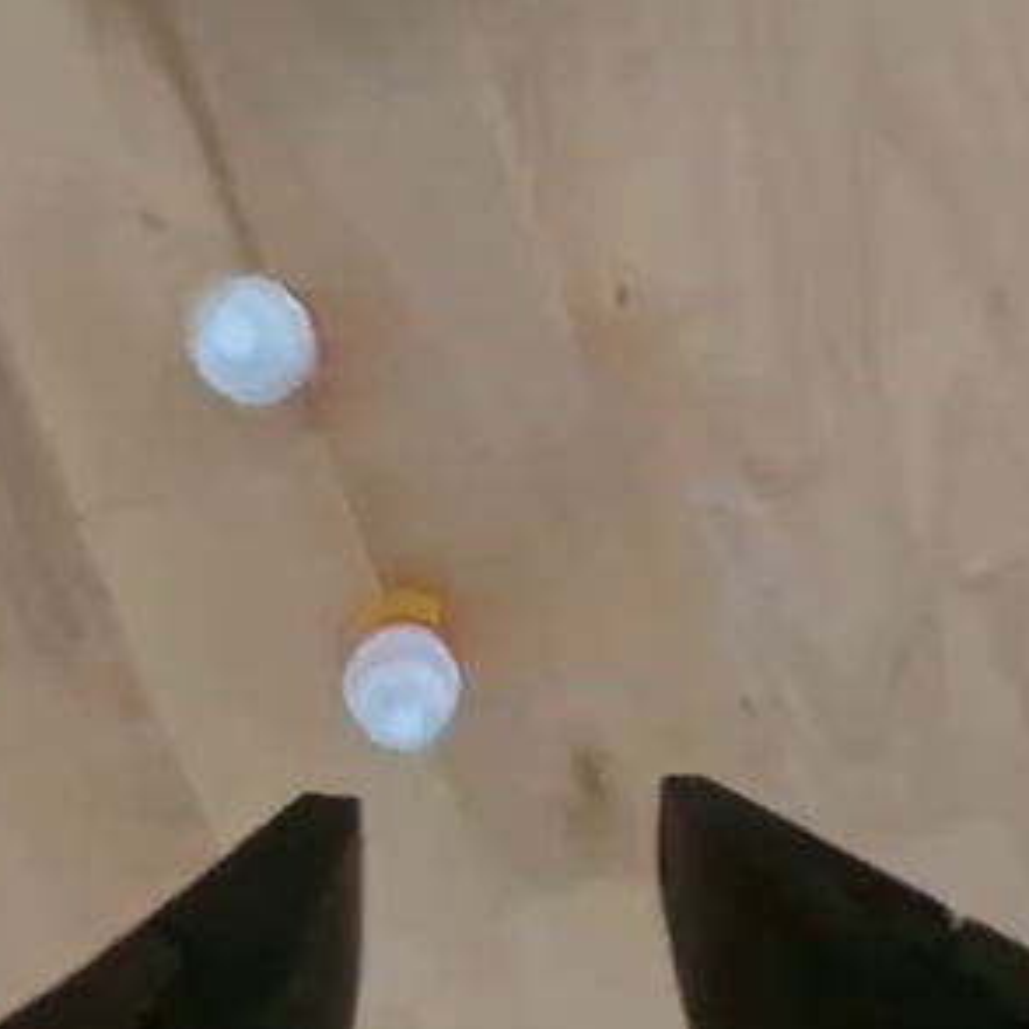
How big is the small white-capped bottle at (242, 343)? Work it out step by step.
Real span: about 1.7 cm
Endpoints: (194, 343), (316, 343)
Span in pixels = 316 - 194 = 122 px
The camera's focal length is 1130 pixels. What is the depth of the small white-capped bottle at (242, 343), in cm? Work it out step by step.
Distance from the camera = focal length * real span / span in pixels = 1130 * 1.7 / 122 = 15.7 cm
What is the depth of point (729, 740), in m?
0.207
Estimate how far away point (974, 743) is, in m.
0.206
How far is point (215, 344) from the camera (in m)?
0.154
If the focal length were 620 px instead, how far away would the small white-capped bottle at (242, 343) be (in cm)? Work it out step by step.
Distance from the camera = focal length * real span / span in pixels = 620 * 1.7 / 122 = 8.6 cm
